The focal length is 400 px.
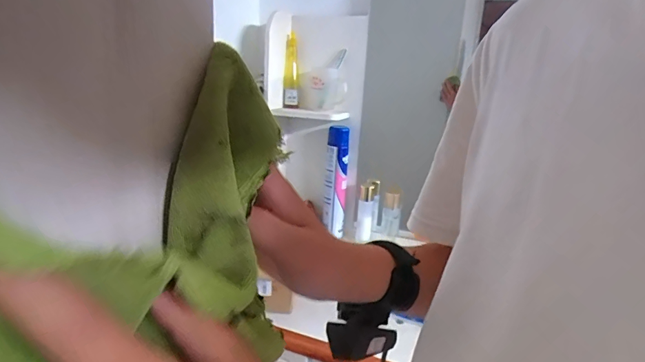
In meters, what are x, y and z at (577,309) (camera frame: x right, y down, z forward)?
(0.113, 0.057, 0.177)

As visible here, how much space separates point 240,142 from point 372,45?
3.052ft

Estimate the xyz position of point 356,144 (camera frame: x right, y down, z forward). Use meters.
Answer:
(0.094, -0.102, 1.101)

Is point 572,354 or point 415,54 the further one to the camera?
point 415,54

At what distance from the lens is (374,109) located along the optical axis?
1398 mm

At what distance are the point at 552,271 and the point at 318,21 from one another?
963 mm

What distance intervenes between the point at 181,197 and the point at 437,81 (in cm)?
158.0

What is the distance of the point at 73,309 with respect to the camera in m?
0.128

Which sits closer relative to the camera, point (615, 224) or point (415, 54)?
point (615, 224)

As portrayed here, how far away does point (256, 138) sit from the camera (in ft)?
0.748

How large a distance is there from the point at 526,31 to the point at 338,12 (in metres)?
0.833

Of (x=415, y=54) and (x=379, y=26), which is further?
(x=415, y=54)

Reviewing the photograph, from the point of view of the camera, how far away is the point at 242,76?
0.217 metres

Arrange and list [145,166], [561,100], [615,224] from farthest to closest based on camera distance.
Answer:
[561,100] → [145,166] → [615,224]

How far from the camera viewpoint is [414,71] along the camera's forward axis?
4.659ft

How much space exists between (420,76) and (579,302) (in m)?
1.392

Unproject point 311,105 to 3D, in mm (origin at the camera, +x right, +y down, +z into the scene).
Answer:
(-29, -208, 1102)

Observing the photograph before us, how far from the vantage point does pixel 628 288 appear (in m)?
0.158

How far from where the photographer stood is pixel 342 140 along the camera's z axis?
1086 mm

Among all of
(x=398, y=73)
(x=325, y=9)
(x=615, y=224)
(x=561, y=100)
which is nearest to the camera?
(x=615, y=224)

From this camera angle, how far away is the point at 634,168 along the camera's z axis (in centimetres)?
16.6

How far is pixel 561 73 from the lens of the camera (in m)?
0.217

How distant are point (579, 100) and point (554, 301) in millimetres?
100
